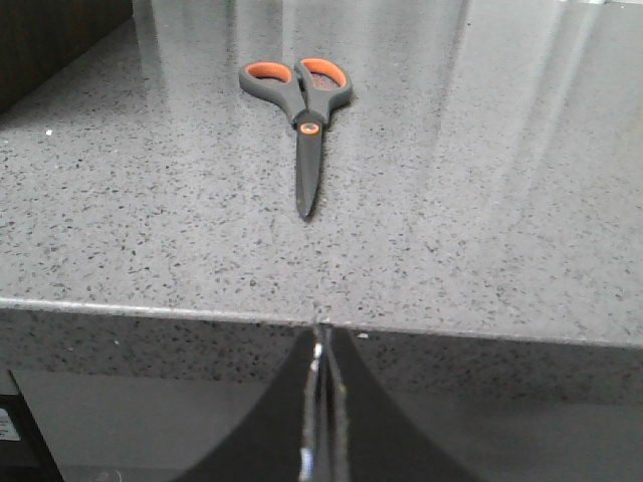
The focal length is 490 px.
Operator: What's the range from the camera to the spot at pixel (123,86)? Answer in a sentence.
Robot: Relative to the camera, the spot at pixel (123,86) sits at a depth of 13.2 inches.
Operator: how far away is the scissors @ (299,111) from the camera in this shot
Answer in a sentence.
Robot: The z-distance from the camera to the scissors @ (299,111) is 12.2 inches.
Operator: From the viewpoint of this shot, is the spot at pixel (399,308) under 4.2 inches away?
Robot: no
